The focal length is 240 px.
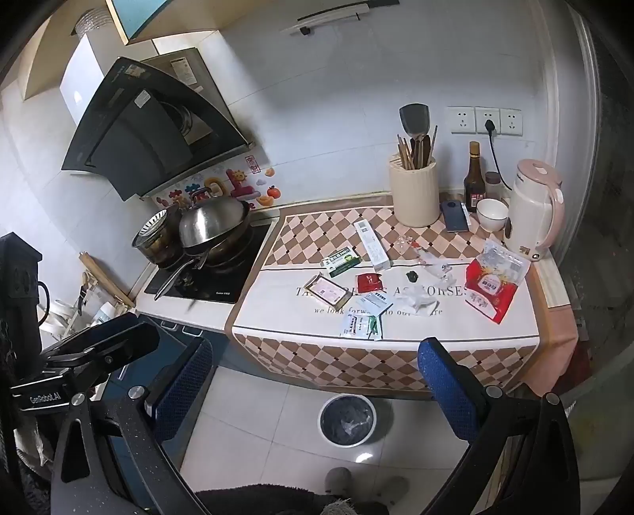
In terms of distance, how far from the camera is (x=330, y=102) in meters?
0.428

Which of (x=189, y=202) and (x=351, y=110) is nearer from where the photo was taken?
(x=351, y=110)

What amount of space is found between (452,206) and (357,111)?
0.985ft

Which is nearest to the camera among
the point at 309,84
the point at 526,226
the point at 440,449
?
the point at 526,226

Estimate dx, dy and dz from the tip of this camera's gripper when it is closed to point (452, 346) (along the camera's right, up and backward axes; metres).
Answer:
(0.197, -0.085, -0.184)

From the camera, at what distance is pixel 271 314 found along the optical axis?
1.450ft

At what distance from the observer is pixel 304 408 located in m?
0.884

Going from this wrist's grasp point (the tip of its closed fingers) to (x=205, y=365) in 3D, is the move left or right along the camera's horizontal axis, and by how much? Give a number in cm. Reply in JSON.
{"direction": "left", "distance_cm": 4.6}

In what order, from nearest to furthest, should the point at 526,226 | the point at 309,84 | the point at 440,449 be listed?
the point at 526,226 < the point at 309,84 < the point at 440,449

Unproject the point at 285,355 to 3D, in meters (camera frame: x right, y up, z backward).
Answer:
(-0.064, -0.171, -0.440)

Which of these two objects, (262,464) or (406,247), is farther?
(262,464)

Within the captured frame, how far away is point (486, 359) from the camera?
31.0 centimetres

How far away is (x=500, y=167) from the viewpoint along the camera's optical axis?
0.424 m

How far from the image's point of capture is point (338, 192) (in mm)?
601

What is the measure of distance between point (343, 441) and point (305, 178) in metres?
0.826

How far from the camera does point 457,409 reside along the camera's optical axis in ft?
0.219

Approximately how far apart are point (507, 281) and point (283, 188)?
1.866 ft

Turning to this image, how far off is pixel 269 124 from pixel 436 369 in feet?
1.872

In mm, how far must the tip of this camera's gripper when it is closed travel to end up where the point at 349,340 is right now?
253

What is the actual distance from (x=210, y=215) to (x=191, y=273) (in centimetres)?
19.9

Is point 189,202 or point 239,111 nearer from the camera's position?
point 239,111

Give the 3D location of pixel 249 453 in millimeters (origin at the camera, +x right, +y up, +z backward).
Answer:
(-297, -803, -784)

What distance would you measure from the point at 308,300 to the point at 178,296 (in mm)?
382

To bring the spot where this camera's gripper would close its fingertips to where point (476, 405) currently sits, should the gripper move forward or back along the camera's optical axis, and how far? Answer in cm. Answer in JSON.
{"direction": "back", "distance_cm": 7.2}

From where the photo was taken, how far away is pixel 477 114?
1.170 ft

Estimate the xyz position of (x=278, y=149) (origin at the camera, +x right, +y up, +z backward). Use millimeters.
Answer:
(-98, 280, -537)

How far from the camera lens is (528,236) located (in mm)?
324
